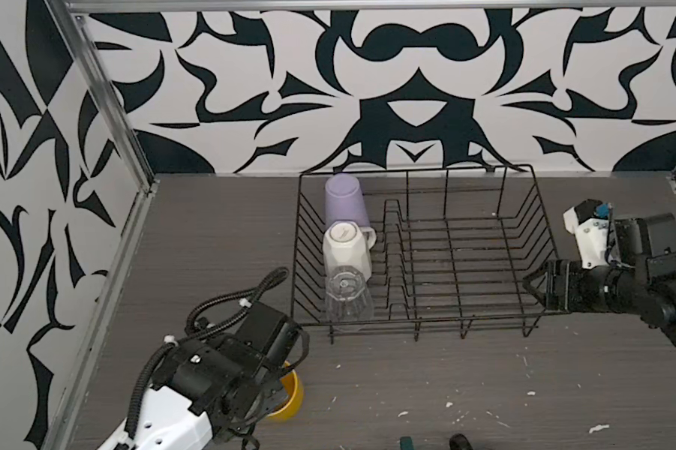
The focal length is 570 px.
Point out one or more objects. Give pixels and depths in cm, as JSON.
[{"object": "black wire dish rack", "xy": [455, 250], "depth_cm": 108.0}, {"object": "white ceramic mug", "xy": [344, 242], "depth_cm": 95.1}, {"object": "lavender plastic cup", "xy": [344, 193], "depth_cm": 99.6}]
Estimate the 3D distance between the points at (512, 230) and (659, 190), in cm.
37.9
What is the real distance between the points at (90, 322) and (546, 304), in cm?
84.0
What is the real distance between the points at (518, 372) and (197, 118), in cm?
80.1
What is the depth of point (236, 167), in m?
1.267
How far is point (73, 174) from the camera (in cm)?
102.9
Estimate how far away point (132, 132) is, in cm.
118.6
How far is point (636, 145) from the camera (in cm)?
121.7
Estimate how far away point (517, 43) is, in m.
1.050
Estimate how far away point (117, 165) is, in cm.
119.0
